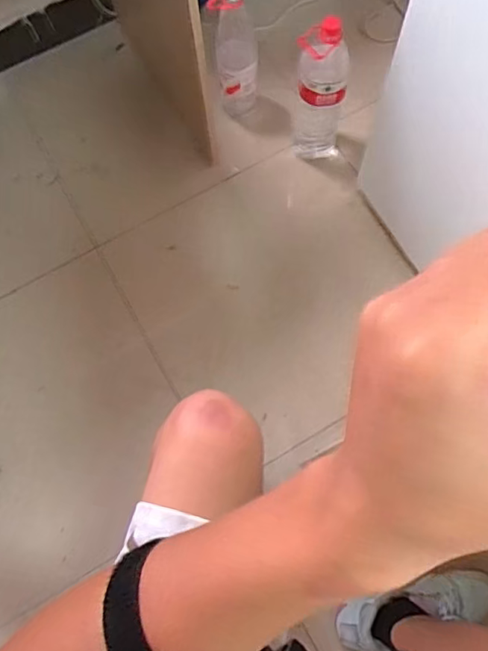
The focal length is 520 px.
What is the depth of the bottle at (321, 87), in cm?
108.7
